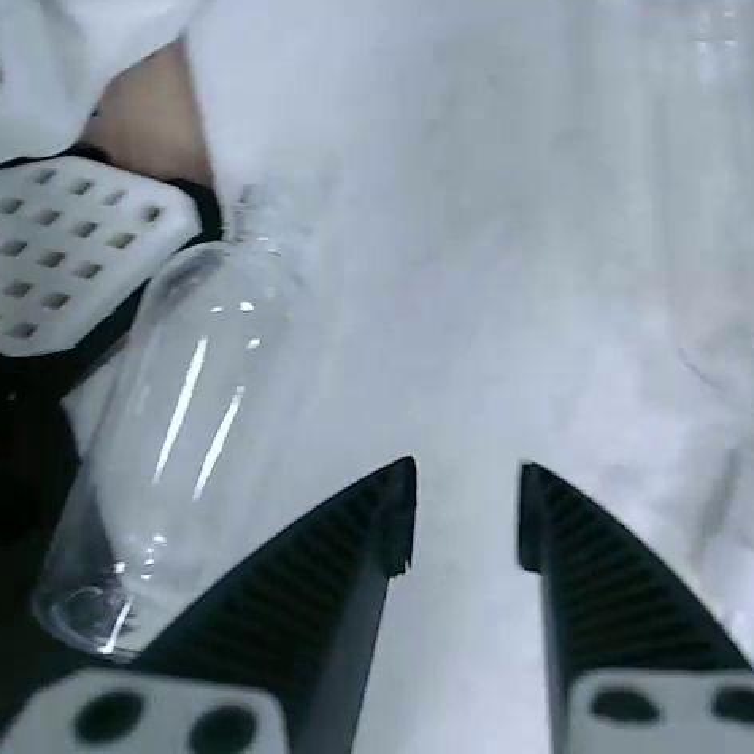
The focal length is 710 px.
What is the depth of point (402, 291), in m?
0.20
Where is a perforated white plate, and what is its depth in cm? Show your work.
Location: (50, 242)
Edge pixels: (69, 157), (69, 346)
Span in pixels = 346 − 157 = 189 px
True span ≈ 5.0 cm
Depth = focal length × true span ÷ span in pixels = 710 × 5.0 ÷ 189 = 18.8 cm
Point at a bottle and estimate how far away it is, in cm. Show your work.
Location: (208, 396)
Edge pixels: (109, 656), (287, 178)
Span in pixels = √((287 − 109)² + (656 − 178)²) = 510 px
True span ≈ 14.0 cm
Depth = focal length × true span ÷ span in pixels = 710 × 14.0 ÷ 510 = 19.5 cm
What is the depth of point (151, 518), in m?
0.20
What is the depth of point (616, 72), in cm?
20.7
